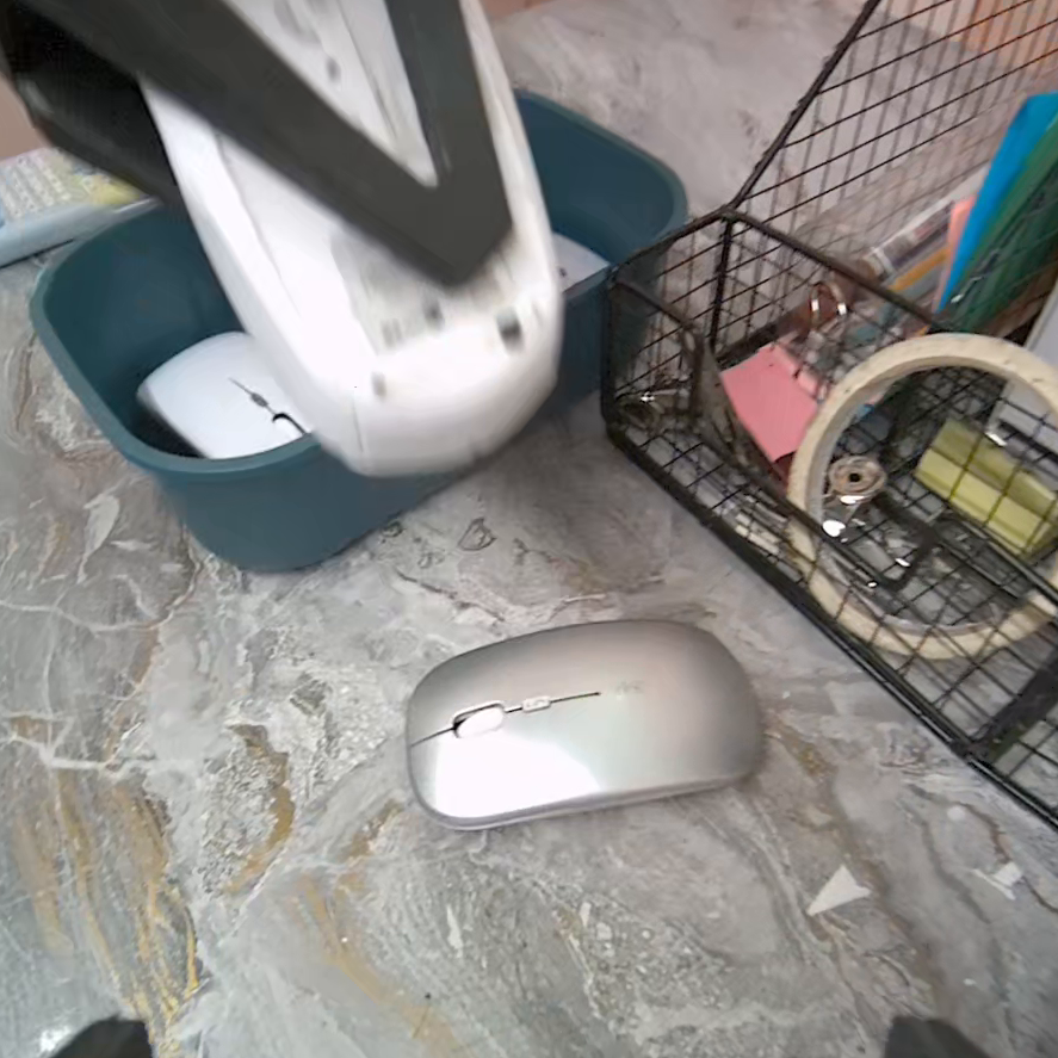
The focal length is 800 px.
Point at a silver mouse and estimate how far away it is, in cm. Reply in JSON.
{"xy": [585, 721], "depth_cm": 24.2}
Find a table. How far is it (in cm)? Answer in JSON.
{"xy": [290, 1015], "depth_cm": 22.2}
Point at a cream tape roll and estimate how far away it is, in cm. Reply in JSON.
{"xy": [946, 348], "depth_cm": 24.5}
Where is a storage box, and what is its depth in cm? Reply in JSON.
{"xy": [290, 518], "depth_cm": 27.9}
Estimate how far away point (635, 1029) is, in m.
0.217
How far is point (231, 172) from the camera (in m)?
0.117
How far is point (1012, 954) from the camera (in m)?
0.224
